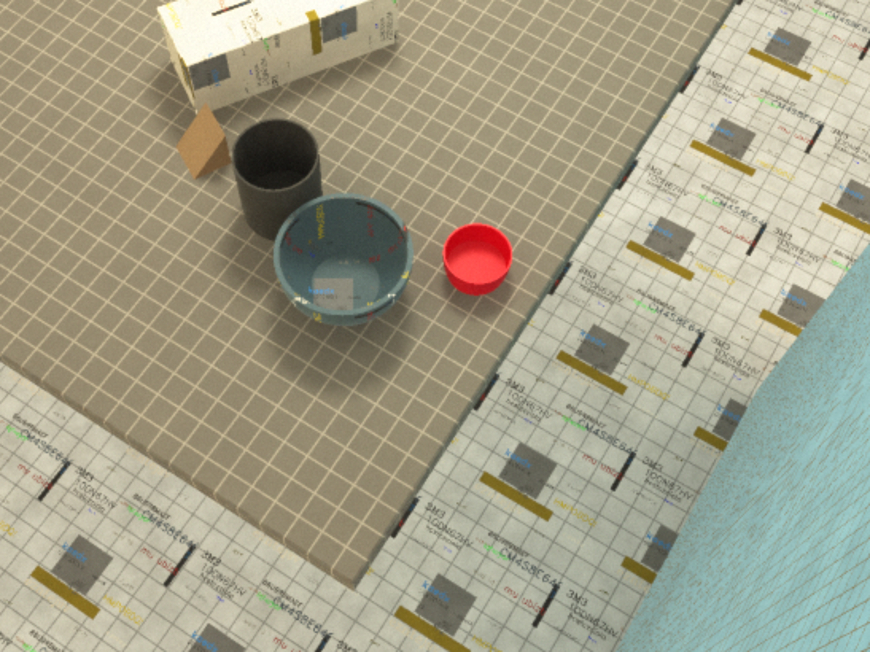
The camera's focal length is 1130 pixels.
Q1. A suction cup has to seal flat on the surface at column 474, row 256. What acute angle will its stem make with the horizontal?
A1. 90°

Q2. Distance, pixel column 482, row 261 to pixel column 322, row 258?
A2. 14.4 cm

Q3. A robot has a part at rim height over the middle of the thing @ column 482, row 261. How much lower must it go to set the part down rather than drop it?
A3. 2.3 cm

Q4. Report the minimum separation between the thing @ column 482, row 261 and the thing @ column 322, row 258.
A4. 3.1 cm

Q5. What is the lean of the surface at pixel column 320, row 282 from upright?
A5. 88°

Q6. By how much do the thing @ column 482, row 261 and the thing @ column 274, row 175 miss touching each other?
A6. 11.9 cm

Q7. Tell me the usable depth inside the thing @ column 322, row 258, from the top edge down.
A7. 5.6 cm

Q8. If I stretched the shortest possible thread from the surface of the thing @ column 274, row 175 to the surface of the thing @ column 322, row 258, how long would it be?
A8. 0.5 cm

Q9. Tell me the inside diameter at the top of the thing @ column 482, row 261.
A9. 5.7 cm

